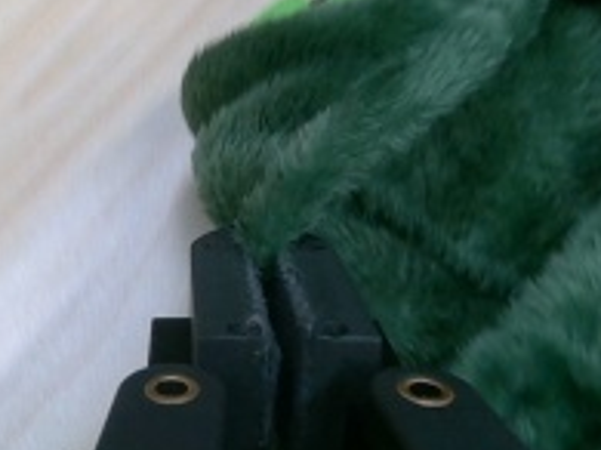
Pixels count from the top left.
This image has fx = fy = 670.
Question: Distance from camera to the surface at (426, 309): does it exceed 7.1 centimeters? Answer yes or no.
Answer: yes

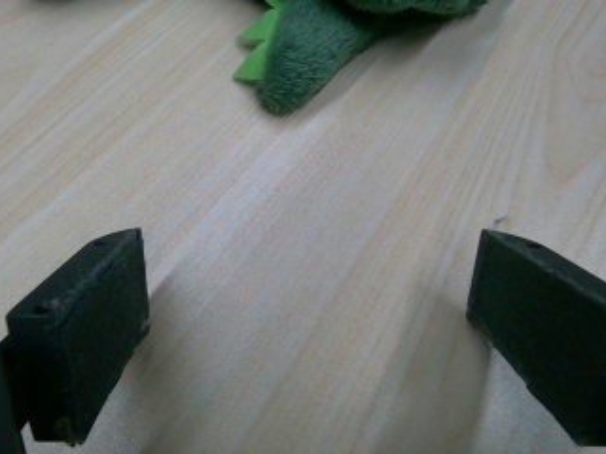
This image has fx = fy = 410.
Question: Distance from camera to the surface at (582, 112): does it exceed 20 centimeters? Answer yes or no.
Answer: no

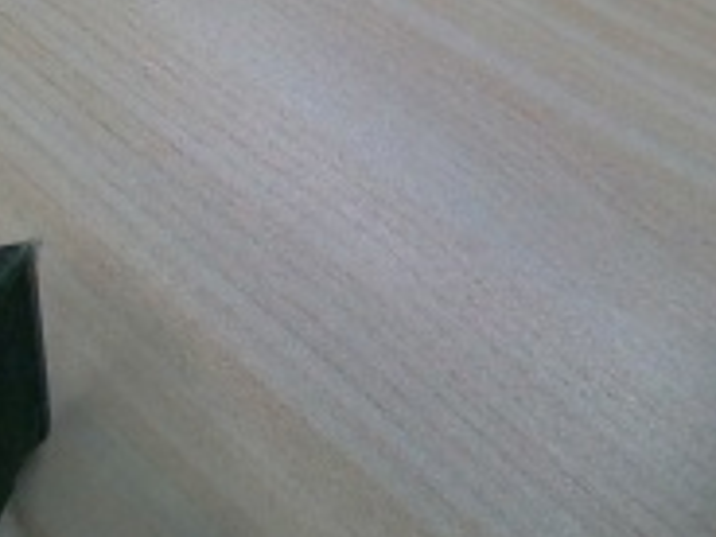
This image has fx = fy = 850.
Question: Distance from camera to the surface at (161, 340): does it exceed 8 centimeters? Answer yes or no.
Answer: yes

